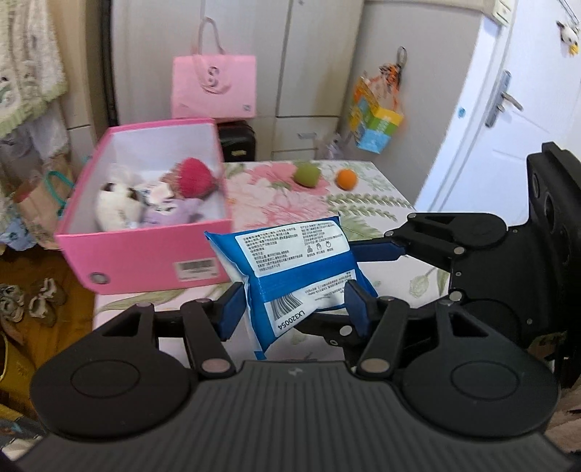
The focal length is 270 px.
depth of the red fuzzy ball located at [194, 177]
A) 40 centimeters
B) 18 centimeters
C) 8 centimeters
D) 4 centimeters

A) 40 centimeters

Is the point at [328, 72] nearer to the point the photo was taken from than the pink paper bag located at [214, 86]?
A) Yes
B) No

B) No

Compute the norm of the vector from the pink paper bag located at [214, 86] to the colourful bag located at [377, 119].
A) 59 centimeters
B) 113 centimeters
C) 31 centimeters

A) 59 centimeters

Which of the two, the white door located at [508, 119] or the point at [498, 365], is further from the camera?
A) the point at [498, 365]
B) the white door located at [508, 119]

B) the white door located at [508, 119]

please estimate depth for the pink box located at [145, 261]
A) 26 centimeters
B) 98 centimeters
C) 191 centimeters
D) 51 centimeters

A) 26 centimeters

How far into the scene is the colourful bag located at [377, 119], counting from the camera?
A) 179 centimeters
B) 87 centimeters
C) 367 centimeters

B) 87 centimeters

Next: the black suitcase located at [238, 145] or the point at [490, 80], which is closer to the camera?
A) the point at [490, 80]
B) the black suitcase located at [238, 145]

A) the point at [490, 80]

